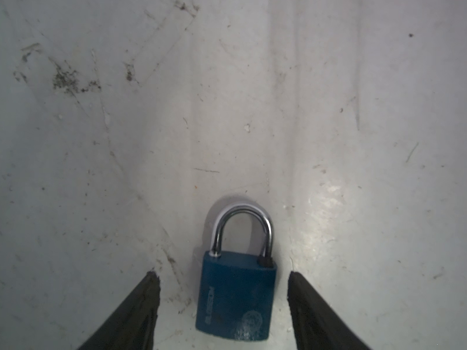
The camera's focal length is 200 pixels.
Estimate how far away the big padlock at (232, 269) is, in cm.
9.7
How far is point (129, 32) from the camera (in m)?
0.106
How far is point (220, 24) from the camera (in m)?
0.103
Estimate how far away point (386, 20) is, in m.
0.099
